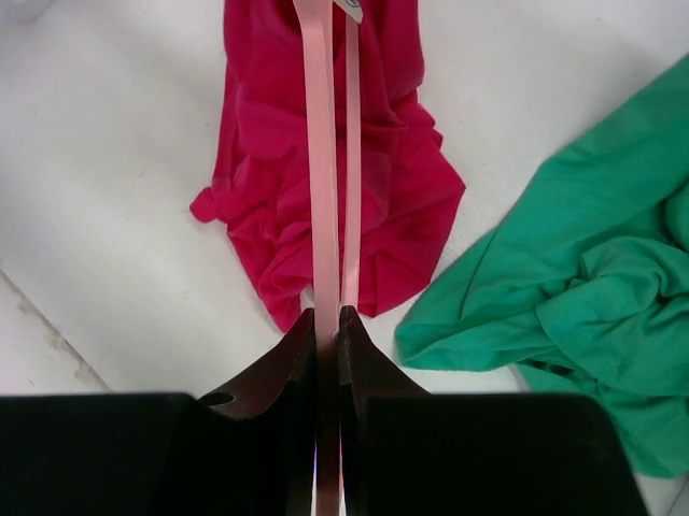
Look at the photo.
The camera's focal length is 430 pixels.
The table at (490, 403) is at a depth of 3.3 cm.
The shirt at (275, 151) is at a depth of 29.8 cm.
Point (634, 430) is at a depth of 30.5 cm.
